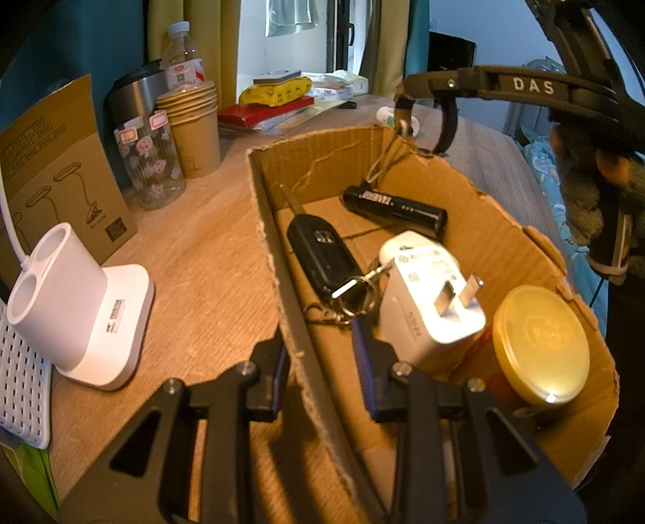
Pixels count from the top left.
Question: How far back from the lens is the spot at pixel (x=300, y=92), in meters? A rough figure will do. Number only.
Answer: 0.39

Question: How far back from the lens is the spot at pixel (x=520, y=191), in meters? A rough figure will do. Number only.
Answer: 0.27

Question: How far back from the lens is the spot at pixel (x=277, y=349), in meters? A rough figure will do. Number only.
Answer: 0.09

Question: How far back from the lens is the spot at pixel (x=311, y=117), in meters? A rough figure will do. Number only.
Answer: 0.41

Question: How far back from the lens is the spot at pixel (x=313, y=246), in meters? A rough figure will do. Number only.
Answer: 0.15

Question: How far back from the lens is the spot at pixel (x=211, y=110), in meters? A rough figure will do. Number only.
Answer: 0.23

